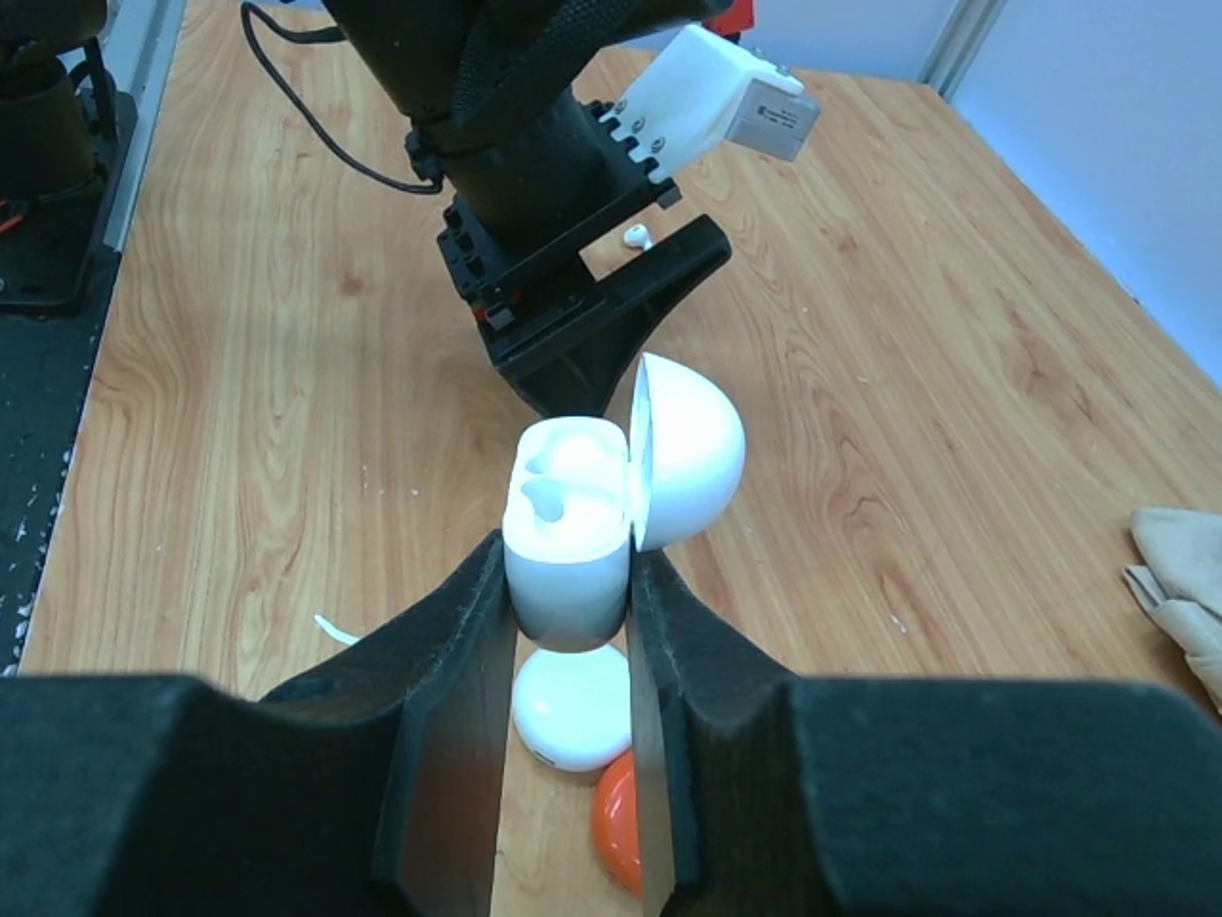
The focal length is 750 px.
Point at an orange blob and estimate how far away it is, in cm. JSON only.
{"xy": [613, 816], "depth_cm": 24.7}
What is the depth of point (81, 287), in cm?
35.9
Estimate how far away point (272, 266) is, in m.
0.406
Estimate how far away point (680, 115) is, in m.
0.288
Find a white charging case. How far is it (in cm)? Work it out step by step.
Position in the image: (596, 495)
Edges: (512, 598), (705, 378)
Size in the image = sqrt((705 - 512)**2 + (598 - 378)**2) = 293 px
Real size ~ 4.8 cm
Distance = focal length * real size / size in the image = 750 * 4.8 / 293 = 12.3 cm
